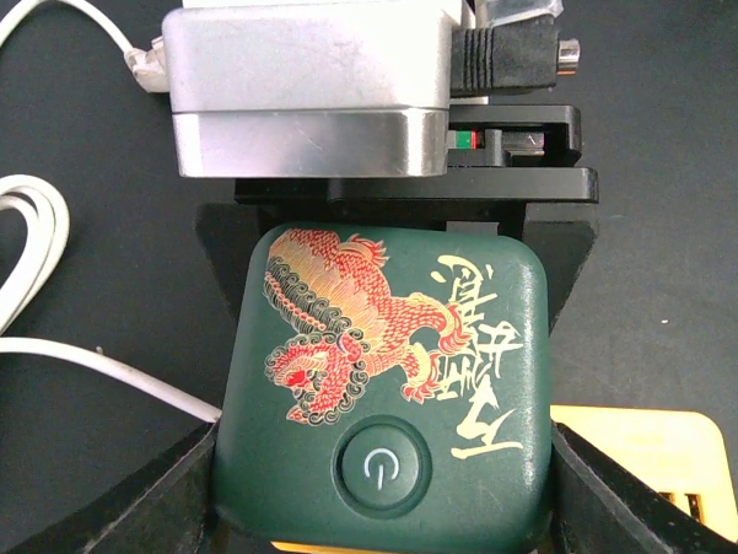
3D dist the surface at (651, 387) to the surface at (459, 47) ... 7.6 in
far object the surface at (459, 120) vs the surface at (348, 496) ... the surface at (459, 120)
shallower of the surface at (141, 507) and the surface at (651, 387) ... the surface at (141, 507)
